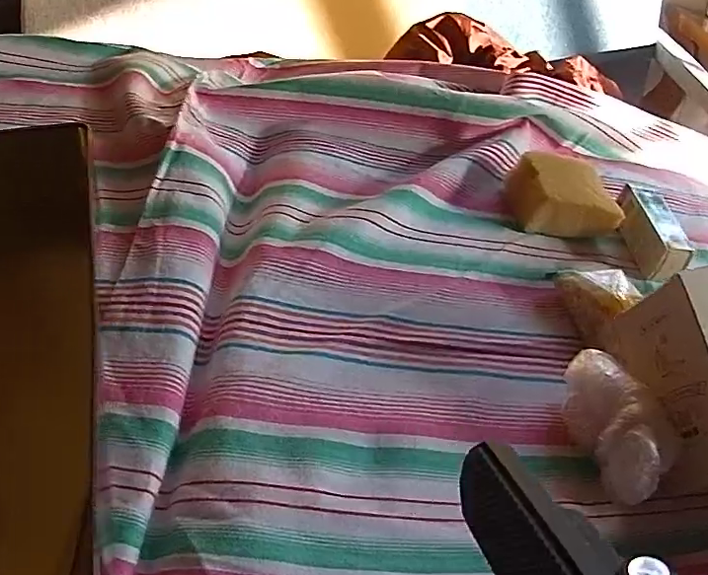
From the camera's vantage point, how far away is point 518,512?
92mm

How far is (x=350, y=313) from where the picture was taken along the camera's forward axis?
0.307 meters

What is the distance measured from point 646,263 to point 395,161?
0.193m

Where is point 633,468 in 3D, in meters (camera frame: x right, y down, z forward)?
(0.126, 0.078, 0.239)

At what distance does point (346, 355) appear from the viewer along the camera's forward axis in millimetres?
286

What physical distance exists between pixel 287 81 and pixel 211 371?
263 mm

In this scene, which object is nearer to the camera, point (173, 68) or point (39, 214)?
point (39, 214)

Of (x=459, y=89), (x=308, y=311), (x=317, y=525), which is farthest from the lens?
(x=459, y=89)

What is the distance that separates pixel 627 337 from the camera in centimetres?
28.5

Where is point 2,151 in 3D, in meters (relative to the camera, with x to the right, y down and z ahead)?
(-0.198, -0.079, 0.299)

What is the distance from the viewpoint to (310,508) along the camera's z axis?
22.3 cm

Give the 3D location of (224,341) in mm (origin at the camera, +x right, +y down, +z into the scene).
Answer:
(-60, 26, 277)

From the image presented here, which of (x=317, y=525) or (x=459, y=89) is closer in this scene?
(x=317, y=525)

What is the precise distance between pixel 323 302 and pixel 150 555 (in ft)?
0.504

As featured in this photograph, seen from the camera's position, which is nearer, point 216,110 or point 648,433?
point 648,433

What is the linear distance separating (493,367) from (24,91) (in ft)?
1.374

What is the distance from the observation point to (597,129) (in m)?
0.489

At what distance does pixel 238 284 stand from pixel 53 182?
13.1cm

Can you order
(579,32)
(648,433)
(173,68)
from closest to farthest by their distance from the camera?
(648,433) < (173,68) < (579,32)

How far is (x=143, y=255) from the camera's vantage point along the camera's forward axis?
30.0cm

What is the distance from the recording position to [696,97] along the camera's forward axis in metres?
0.824

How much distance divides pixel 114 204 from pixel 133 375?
131 mm

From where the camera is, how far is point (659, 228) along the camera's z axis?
0.380 meters
